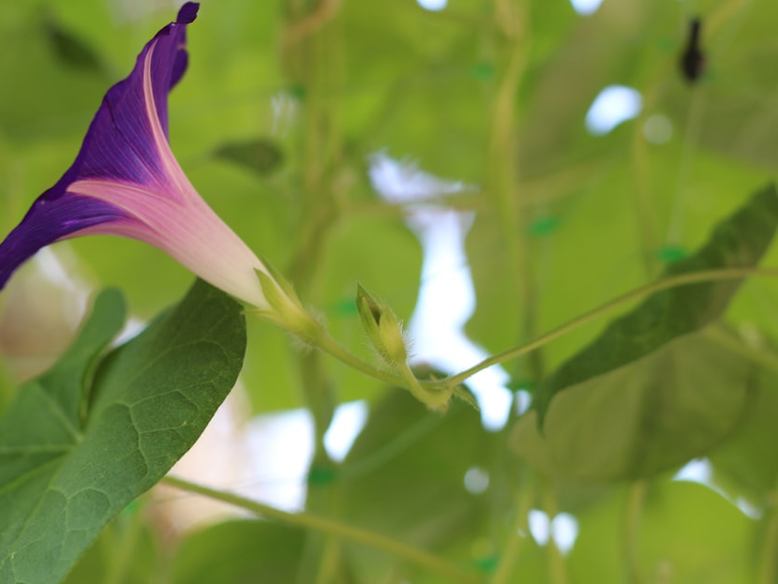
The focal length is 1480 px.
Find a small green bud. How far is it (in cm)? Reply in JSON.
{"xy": [381, 327], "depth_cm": 24.0}
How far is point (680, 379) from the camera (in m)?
0.30
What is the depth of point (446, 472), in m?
0.37
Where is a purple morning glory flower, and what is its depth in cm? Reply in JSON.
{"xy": [134, 186], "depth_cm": 25.6}
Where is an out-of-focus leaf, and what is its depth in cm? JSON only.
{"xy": [640, 414], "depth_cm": 30.0}
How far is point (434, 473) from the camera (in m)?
0.37
